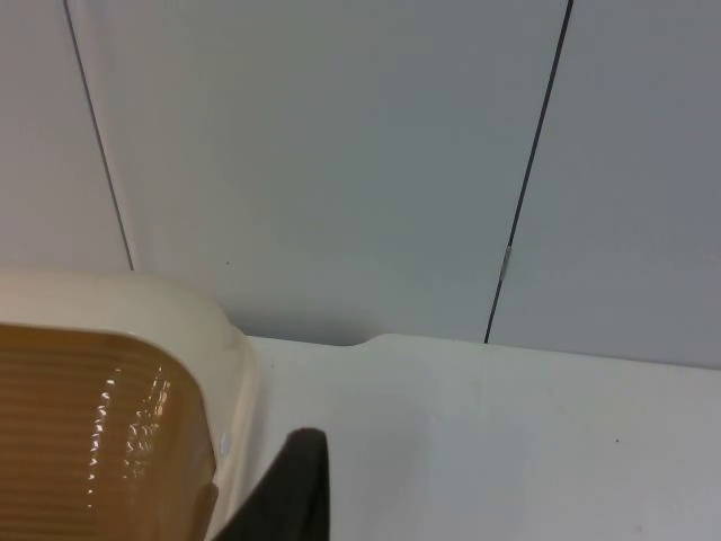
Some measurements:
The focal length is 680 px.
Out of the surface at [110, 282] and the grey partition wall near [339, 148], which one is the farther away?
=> grey partition wall near [339, 148]
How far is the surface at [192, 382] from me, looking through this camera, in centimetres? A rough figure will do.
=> 44
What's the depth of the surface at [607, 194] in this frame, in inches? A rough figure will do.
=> 24
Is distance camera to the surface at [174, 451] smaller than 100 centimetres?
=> yep
